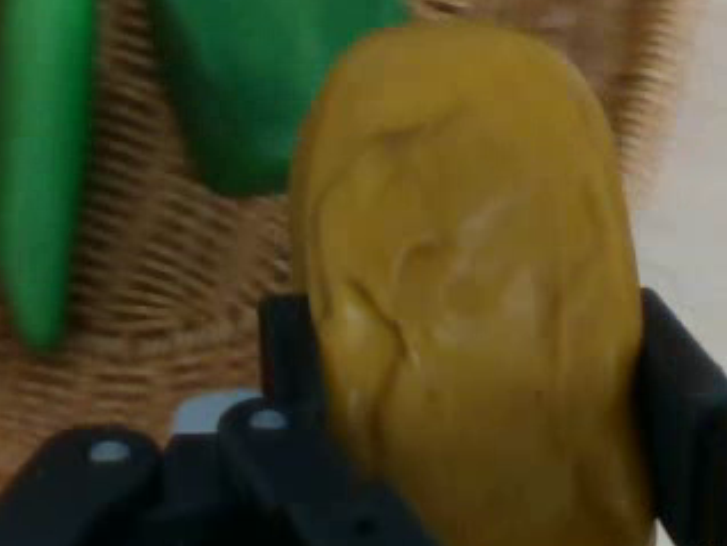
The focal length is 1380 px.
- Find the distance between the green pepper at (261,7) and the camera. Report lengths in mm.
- 320 millimetres
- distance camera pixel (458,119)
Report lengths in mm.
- 180 millimetres
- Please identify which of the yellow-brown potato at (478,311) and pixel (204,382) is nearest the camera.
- The yellow-brown potato at (478,311)
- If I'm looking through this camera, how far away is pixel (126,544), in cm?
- 13.6 centimetres
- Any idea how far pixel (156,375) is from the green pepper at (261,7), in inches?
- 4.1 inches
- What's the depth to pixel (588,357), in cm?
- 17.4 centimetres
